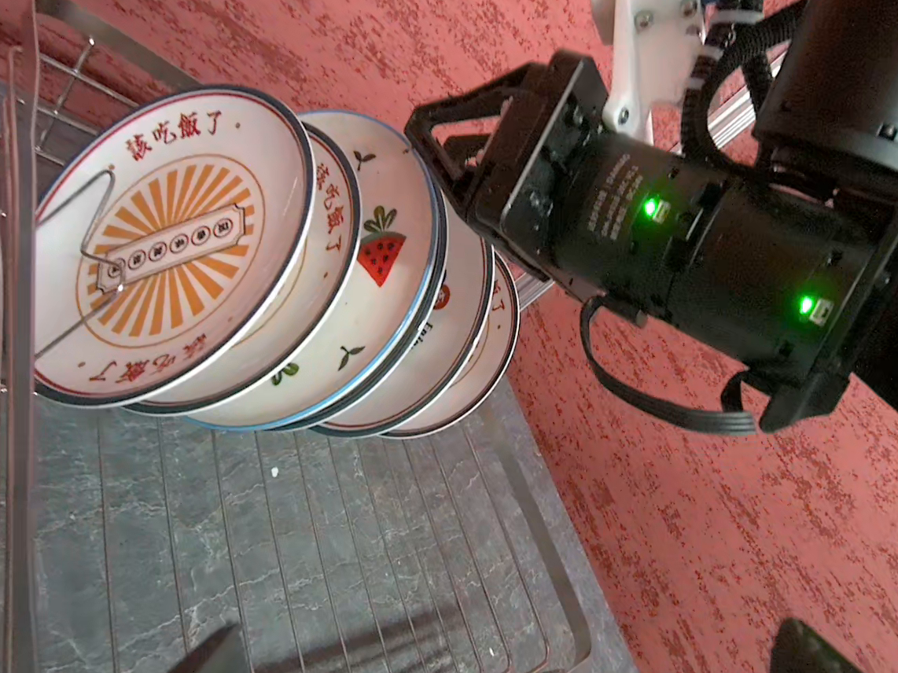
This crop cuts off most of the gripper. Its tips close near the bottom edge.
Looking down the gripper's axis, the fingertips are behind the plates seen at (383, 248) by 248 millimeters.
In this image, the plates seen at (383, 248) sit on the gripper's left.
